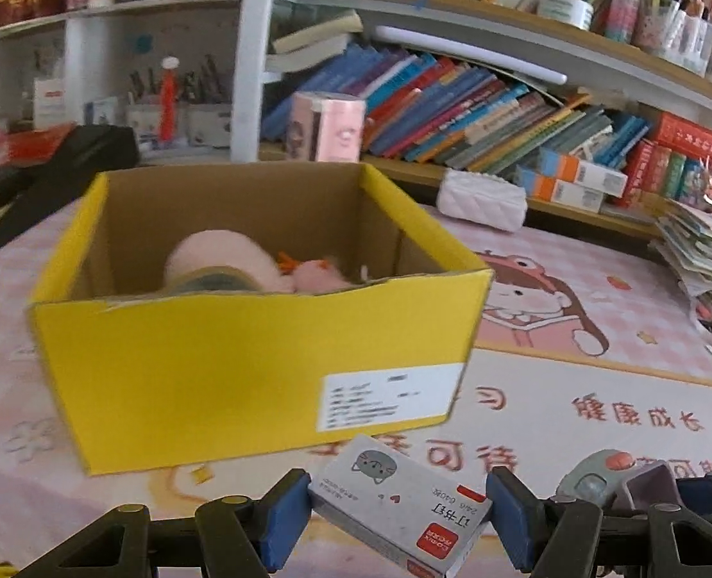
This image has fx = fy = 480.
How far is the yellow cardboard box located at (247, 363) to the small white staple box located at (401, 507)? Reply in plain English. It's about 12.4 cm.
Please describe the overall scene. A gripper holds a small, mostly white box in front of an open yellow cardboard box on a desk with a pink and white illustrated covering. Behind them, shelves hold a row of colorful books and assorted small items. Further objects, including a stack of papers, rest toward the right side.
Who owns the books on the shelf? The photo does not indicate who owns the books.
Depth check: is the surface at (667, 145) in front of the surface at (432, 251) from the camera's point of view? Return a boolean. False
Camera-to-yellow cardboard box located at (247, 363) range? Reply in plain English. The depth is 22.8 cm.
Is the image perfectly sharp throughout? No, the image is somewhat soft, and fine details such as the small print on the labels are blurred.
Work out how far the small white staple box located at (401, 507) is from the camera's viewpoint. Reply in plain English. Estimated at 12.6 cm.
